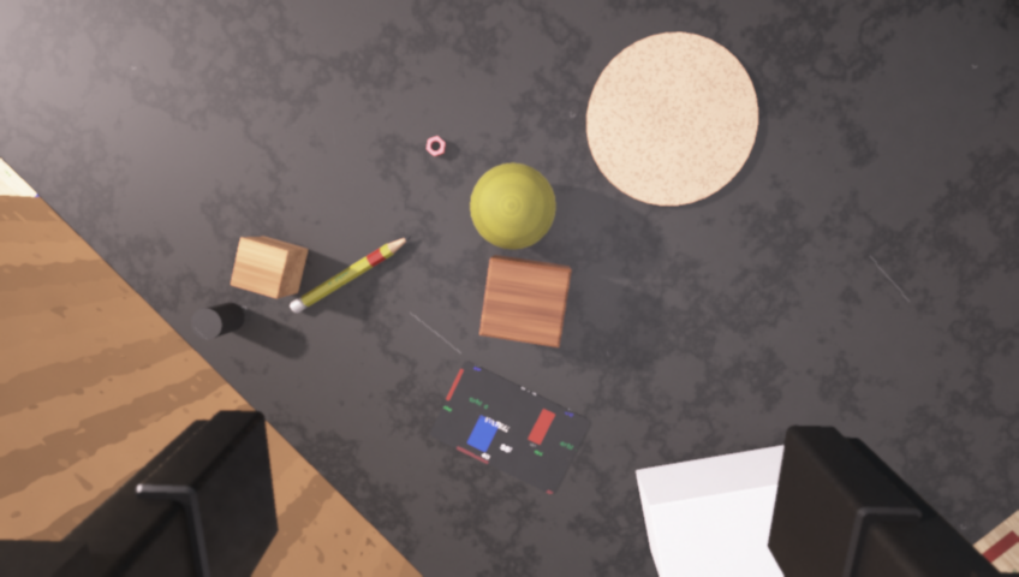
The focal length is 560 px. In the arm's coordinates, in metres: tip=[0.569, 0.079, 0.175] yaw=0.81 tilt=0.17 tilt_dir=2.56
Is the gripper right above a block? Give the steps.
Block: at (525, 301)
Spot straight below the gripper: (536, 298)
Error right in the image ≈ -0.006 m
Error up in the image ≈ -0.001 m
Image right, in the arm's axes = (cos(yaw), sin(yaw)) = (cos(0.81), sin(0.81)) = (0.689, 0.724)
Image up, in the arm's axes = (-sin(yaw), cos(yaw)) = (-0.724, 0.689)
Move = error right * image right + error up * image up = -0.006 * (0.689, 0.724) + (-0.001) * (-0.724, 0.689) = (-0.003, -0.005) m
New position = tip + move = (0.569, 0.079) + (-0.003, -0.005) = (0.566, 0.074) m
Distance to move = sqrt((-0.003)^2 + (-0.005)^2) = 0.006 m
Lined up (within 0.02 m)? 0.006 < 0.02, so yes
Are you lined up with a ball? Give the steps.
Ball: at (512, 206)
Spot straight below the gripper: (536, 298)
Error right in the image ≈ -0.013 m
Error up in the image ≈ 0.050 m
Image right, in the arm's axes = (cos(yaw), sin(yaw)) = (cos(0.81), sin(0.81)) = (0.689, 0.724)
Image up, in the arm's axes = (-sin(yaw), cos(yaw)) = (-0.724, 0.689)
Move = error right * image right + error up * image up = -0.013 * (0.689, 0.724) + 0.050 * (-0.724, 0.689) = (-0.045, 0.025) m
New position = tip + move = (0.569, 0.079) + (-0.045, 0.025) = (0.524, 0.104) m
Distance to move = sqrt((-0.045)^2 + 0.025^2) = 0.051 m
Lined up (within 0.02 m)? 0.051 >= 0.02, so no
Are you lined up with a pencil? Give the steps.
Pencil: at (346, 275)
Spot straight below the gripper: (536, 298)
Error right in the image ≈ -0.114 m
Error up in the image ≈ 0.008 m
Image right, in the arm's axes = (cos(yaw), sin(yaw)) = (cos(0.81), sin(0.81)) = (0.689, 0.724)
Image up, in the arm's axes = (-sin(yaw), cos(yaw)) = (-0.724, 0.689)
Move = error right * image right + error up * image up = -0.114 * (0.689, 0.724) + 0.008 * (-0.724, 0.689) = (-0.084, -0.077) m
New position = tip + move = (0.569, 0.079) + (-0.084, -0.077) = (0.485, 0.002) m
Distance to move = sqrt((-0.084)^2 + (-0.077)^2) = 0.114 m
Lined up (within 0.02 m)? 0.114 >= 0.02, so no
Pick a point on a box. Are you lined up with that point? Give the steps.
Box: at (713, 515)
Spot straight below the gripper: (536, 298)
Error right in the image ≈ 0.098 m
Error up in the image ≈ -0.111 m
Image right, in the arm's axes = (cos(yaw), sin(yaw)) = (cos(0.81), sin(0.81)) = (0.689, 0.724)
Image up, in the arm's axes = (-sin(yaw), cos(yaw)) = (-0.724, 0.689)
Move = error right * image right + error up * image up = 0.098 * (0.689, 0.724) + (-0.111) * (-0.724, 0.689) = (0.148, -0.006) m
New position = tip + move = (0.569, 0.079) + (0.148, -0.006) = (0.717, 0.073) m
Distance to move = sqrt(0.148^2 + (-0.006)^2) = 0.148 m
Lined up (within 0.02 m)? 0.148 >= 0.02, so no
